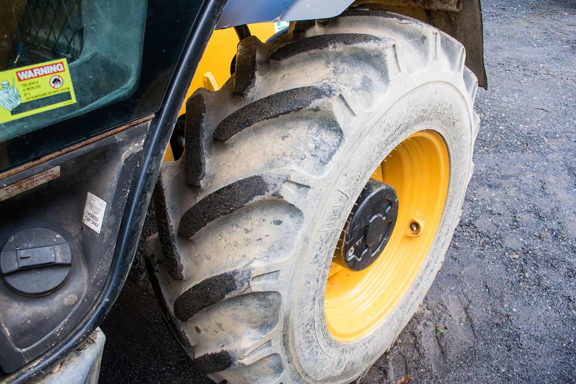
Question: Say the depth of the vented cap only sticker @ 94,212. Tell me briefly.
Answer: The depth is 111.7 cm.

Question: What depth would a depth sensor at the camera report for the warning text on sticker @ 40,71? Tell me briefly.
Answer: About 100.4 cm from the camera.

Question: For the black wheel hub cap @ 368,227 and the surface at 261,182, which is farther from the camera? Tell me briefly.
Answer: The black wheel hub cap @ 368,227 is further.

Question: Tell me the distance from the viewpoint to the surface at 88,41. Tell me briefly.
Answer: Approximately 103.9 cm.

Question: What's the distance to the surface at 121,12 from the camera position? Tell me briefly.
Answer: It's about 104.3 cm away.

Question: Camera-to-surface at 61,283 range? Tell me briefly.
Answer: Approximately 111.2 cm.

